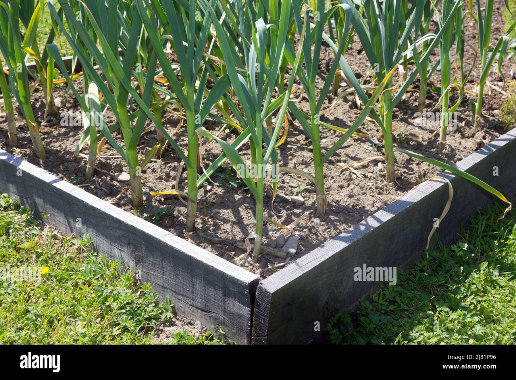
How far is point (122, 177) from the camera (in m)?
2.46
